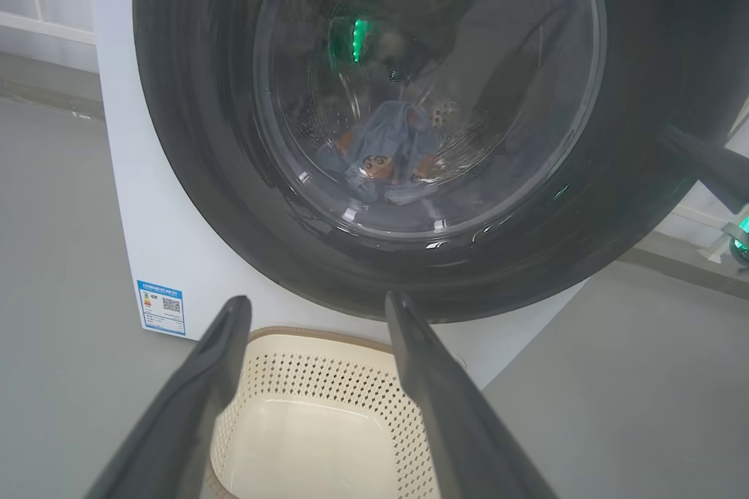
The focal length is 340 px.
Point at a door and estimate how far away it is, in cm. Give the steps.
Pixel: (197, 172)
Edge pixels: (169, 161), (683, 161)
Size in pixels = 683 - 169 = 514 px
Real size ≈ 43.2 cm
Distance from the camera = focal length * real size / size in pixels = 340 * 43.2 / 514 = 28.6 cm
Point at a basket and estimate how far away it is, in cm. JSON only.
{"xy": [315, 373], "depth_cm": 48.8}
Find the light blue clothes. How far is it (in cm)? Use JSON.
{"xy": [394, 149], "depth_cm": 39.2}
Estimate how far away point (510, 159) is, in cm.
32.6
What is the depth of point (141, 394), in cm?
45.6
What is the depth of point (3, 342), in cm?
46.3
